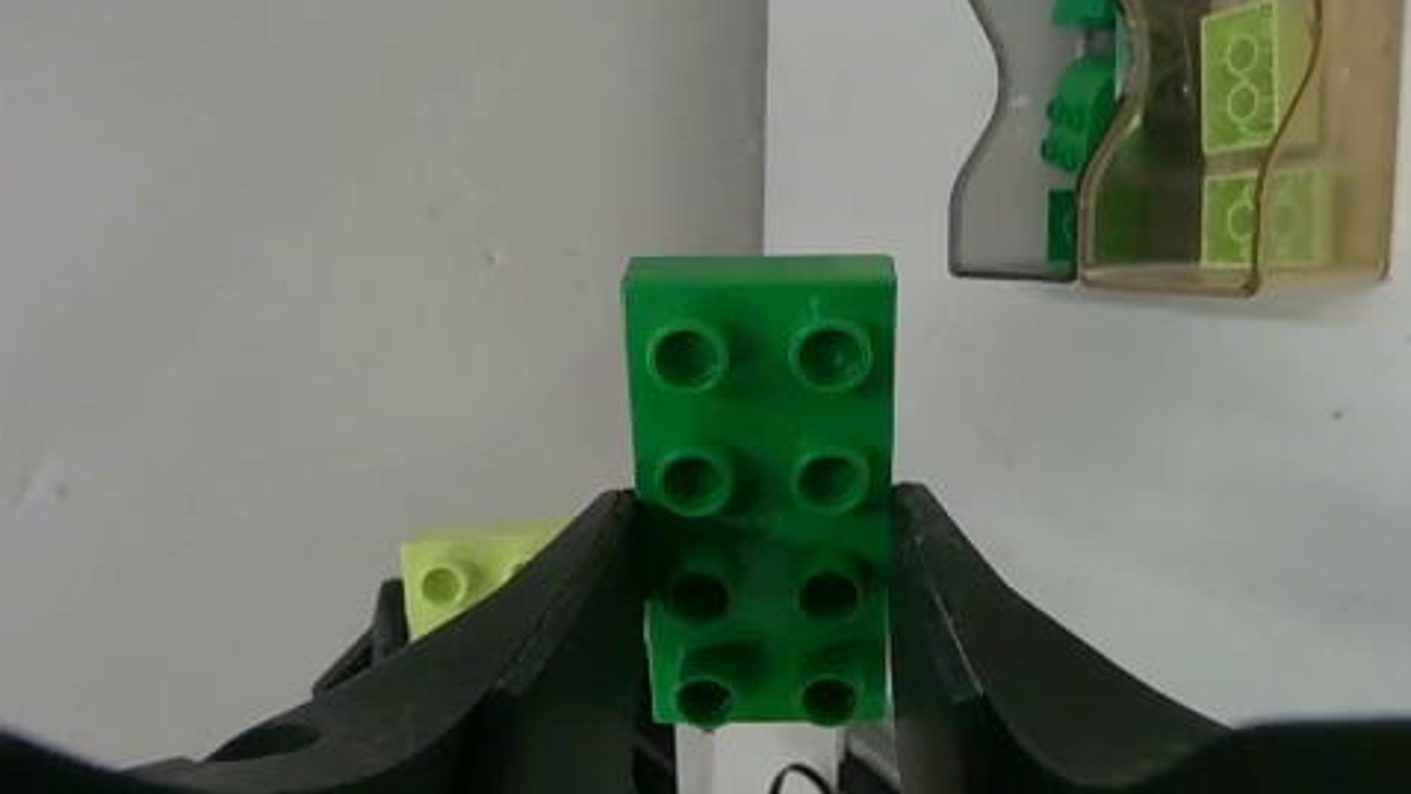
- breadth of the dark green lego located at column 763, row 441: 31 mm
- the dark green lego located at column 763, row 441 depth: 138 mm
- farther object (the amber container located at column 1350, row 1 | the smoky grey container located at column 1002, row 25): the smoky grey container
